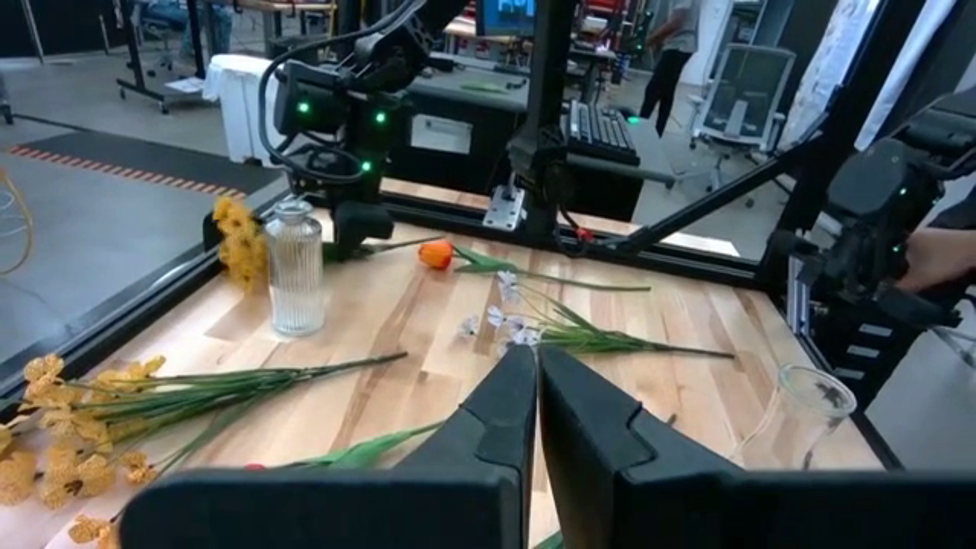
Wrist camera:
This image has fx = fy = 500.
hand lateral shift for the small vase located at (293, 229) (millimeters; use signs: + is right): -197
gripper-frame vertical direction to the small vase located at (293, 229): down
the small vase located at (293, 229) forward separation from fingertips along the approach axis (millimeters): 350
